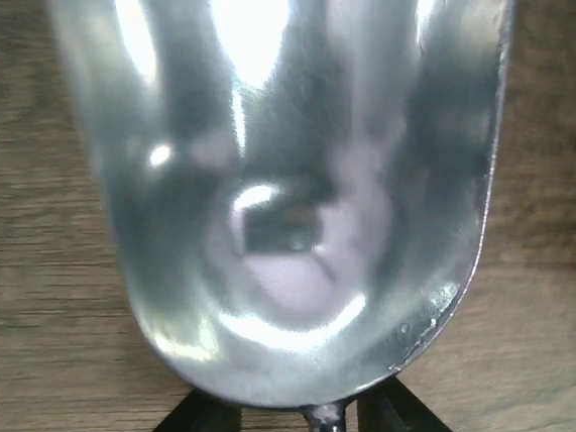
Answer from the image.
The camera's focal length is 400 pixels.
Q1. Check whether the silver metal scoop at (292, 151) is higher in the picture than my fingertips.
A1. Yes.

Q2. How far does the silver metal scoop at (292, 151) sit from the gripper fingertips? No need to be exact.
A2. Around 6 cm to the silver metal scoop at (292, 151).

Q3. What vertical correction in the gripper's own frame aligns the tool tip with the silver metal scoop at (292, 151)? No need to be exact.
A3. The TCP, moving up or down in the end effector's frame to center on the silver metal scoop at (292, 151), needs to go 5 cm up.

